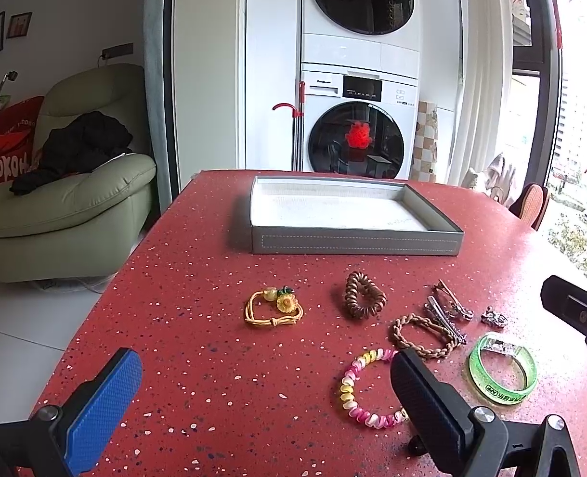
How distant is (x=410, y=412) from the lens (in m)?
0.09

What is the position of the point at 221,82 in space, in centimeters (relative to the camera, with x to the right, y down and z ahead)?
(-26.2, -61.4, 102.1)

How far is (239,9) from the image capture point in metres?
0.89

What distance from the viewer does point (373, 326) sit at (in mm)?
257

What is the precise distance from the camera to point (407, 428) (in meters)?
0.16

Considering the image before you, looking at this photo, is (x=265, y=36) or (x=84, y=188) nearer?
(x=84, y=188)

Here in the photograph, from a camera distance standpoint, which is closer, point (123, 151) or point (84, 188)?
point (84, 188)

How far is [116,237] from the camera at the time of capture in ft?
3.07

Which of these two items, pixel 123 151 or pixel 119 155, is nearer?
pixel 119 155

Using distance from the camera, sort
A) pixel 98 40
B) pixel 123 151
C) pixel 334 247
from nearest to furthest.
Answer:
1. pixel 334 247
2. pixel 123 151
3. pixel 98 40

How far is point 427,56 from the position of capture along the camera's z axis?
134.2 cm

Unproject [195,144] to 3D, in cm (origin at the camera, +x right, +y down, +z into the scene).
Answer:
(-39.4, -39.5, 113.2)

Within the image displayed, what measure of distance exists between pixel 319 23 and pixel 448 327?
4.665 ft

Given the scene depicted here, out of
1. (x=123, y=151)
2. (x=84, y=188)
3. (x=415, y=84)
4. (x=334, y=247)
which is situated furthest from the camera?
(x=415, y=84)

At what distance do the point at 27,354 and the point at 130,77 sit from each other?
142.2 cm

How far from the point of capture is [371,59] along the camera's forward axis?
4.003 feet

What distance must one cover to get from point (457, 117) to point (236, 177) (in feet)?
5.04

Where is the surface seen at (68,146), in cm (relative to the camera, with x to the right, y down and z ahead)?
(-94.9, -42.8, 96.4)

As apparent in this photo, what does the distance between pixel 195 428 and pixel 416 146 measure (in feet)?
5.41

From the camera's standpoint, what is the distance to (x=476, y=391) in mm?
187

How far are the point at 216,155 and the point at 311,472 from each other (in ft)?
3.86

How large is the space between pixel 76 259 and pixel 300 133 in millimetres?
1050

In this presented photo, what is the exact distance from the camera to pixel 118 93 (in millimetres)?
1243
